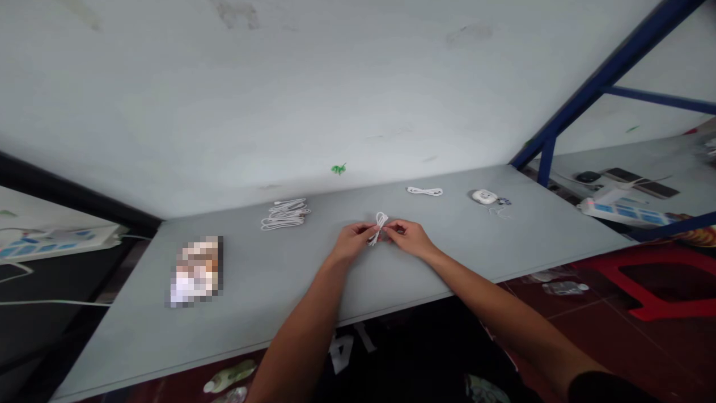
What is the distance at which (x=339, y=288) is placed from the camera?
33.1 centimetres

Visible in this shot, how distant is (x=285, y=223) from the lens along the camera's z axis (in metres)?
0.479

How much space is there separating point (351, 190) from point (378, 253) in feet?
0.903

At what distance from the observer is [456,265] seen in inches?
12.87

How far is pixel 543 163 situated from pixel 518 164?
0.072 metres

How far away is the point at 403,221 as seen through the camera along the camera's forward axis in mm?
380

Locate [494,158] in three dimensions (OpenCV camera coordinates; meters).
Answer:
(0.483, -0.200, 0.610)

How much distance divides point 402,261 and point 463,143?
0.533 metres

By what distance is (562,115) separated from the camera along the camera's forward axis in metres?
0.443

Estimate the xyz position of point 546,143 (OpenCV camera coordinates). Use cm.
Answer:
(56.7, -23.1, 50.8)

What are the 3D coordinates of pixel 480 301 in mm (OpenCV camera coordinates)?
(208, 223, 297)

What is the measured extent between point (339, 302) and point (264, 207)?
1.226 feet

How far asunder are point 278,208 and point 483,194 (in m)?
0.573

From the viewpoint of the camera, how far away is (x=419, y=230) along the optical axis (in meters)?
0.364

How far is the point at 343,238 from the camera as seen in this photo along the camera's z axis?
1.226ft

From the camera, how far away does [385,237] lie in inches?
16.58

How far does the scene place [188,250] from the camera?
1.435ft

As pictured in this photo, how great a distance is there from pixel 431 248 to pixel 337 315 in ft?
0.753
